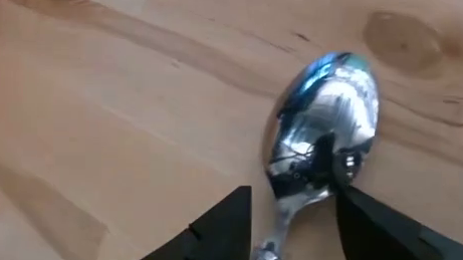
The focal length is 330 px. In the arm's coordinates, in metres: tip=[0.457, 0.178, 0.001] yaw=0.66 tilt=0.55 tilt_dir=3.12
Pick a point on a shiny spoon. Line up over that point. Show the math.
Shiny spoon: pixel (327, 123)
Spot straight below the gripper: (299, 197)
Error right in the picture ~ 0.010 m
Error up in the picture ~ 0.025 m
Picture right, in the arm's axes = (cos(yaw), sin(yaw)) = (cos(0.66), sin(0.66)) = (0.790, 0.613)
Picture up, in the arm's axes = (-sin(yaw), cos(yaw)) = (-0.613, 0.790)
Move = error right * picture right + error up * picture up = 0.010 * (0.790, 0.613) + 0.025 * (-0.613, 0.790) = (-0.007, 0.026) m
New position = tip + move = (0.457, 0.178) + (-0.007, 0.026) = (0.450, 0.204) m
Distance to move = sqrt((-0.007)**2 + 0.026**2) = 0.027 m
Already lined up (within 0.02 m)? 0.027 >= 0.02, so no
